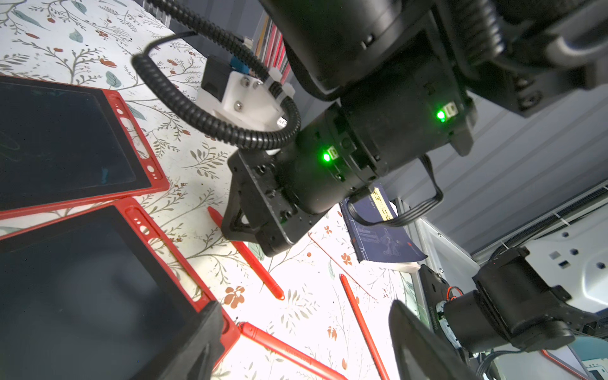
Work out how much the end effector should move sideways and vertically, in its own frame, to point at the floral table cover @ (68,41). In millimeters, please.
Shift 286 millimeters left and 122 millimeters up.
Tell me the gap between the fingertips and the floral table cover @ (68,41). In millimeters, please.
396 millimeters from the fingertips.
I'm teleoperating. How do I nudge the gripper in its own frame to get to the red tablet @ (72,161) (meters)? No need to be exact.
Go 0.19 meters left, 0.03 meters up and 0.10 meters forward.
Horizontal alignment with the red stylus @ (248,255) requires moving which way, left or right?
Left, as far as I can tell.
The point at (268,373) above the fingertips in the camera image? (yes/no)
No.
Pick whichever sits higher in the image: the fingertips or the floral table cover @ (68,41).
In the image, the floral table cover @ (68,41) appears higher than the fingertips.
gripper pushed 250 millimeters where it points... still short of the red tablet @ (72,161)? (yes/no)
no
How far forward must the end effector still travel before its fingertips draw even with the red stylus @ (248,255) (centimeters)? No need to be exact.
10 centimeters along the approach axis.
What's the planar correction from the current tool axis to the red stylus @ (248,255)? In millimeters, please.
Go 55 millimeters left and 61 millimeters down.
